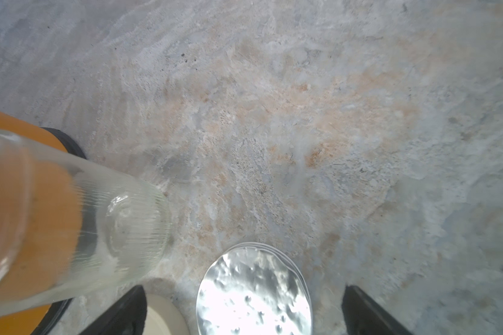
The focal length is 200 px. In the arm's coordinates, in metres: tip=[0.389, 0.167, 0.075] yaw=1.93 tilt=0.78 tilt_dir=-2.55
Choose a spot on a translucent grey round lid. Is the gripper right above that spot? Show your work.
Translucent grey round lid: at (254, 312)
Where the gripper would land: (267, 280)
Offset right in the image ≈ -0.010 m
Offset up in the image ≈ -0.020 m
Image right, in the arm's axes = (cos(yaw), sin(yaw)) = (cos(1.93), sin(1.93)) = (-0.352, 0.936)
Image up, in the arm's axes = (-sin(yaw), cos(yaw)) = (-0.936, -0.352)
Move = offset right × image right + offset up × image up = -0.010 × (-0.352, 0.936) + (-0.020) × (-0.936, -0.352) = (0.022, -0.002) m
Target = tip + move = (0.389, 0.167) + (0.022, -0.002) = (0.411, 0.165) m
Length of the move = √(0.022² + (-0.002)²) = 0.022 m
Lined up (within 0.02 m)? 0.022 ≥ 0.02, so no
